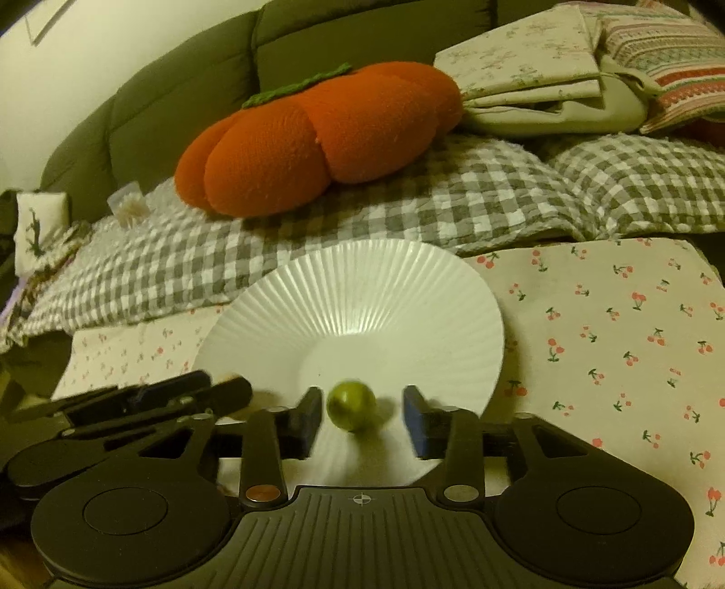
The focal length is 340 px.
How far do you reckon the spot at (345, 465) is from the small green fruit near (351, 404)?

3.3 cm

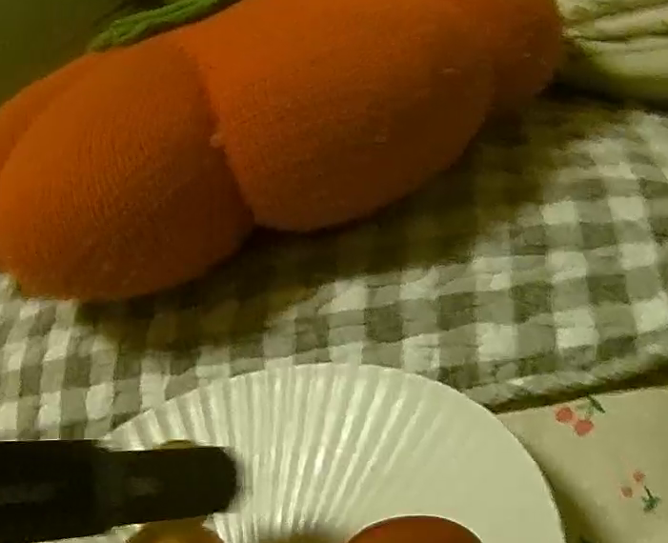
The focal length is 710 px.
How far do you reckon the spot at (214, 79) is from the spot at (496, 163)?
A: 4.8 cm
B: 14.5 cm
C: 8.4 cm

B: 14.5 cm

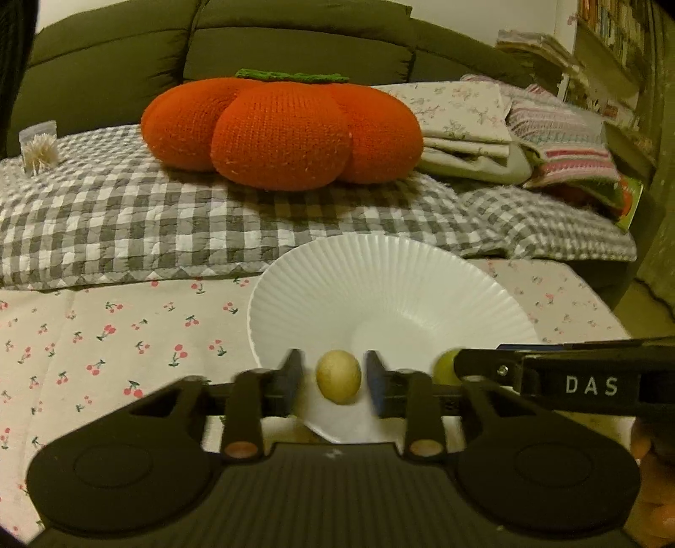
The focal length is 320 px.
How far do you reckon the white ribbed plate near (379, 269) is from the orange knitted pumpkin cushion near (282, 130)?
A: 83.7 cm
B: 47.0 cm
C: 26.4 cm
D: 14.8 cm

D: 14.8 cm

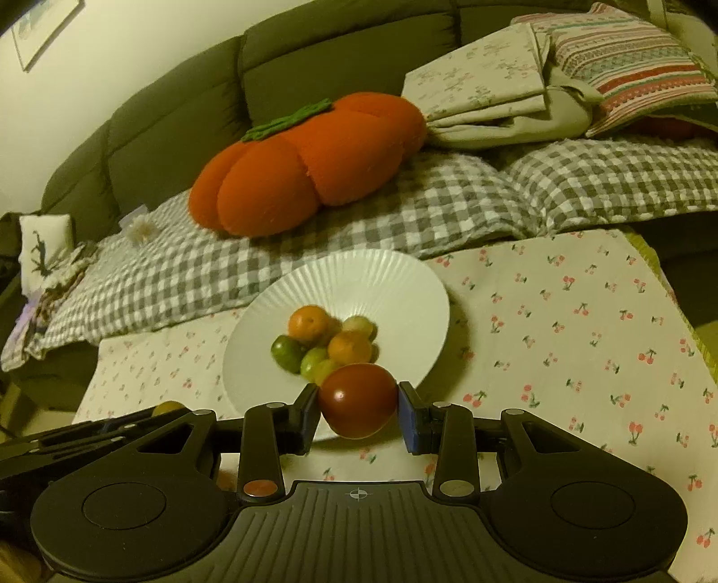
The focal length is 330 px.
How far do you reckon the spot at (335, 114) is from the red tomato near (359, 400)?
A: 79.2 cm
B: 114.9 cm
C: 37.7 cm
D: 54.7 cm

C: 37.7 cm

